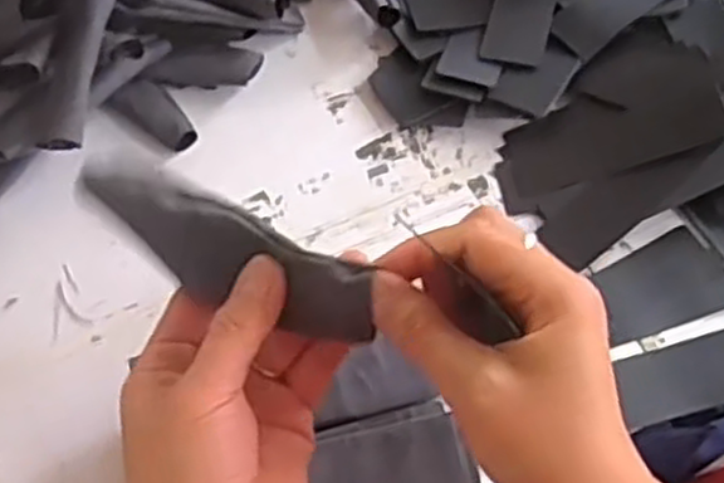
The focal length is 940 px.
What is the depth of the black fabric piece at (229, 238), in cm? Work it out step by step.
Edges: (80, 186), (375, 329)
Actual span: about 13.2 cm
Apparent span = sqrt((375 - 80)^2 + (329 - 186)^2) = 328 px
Distance = focal length * actual span / apparent span = 940 * 13.2 / 328 = 37.8 cm
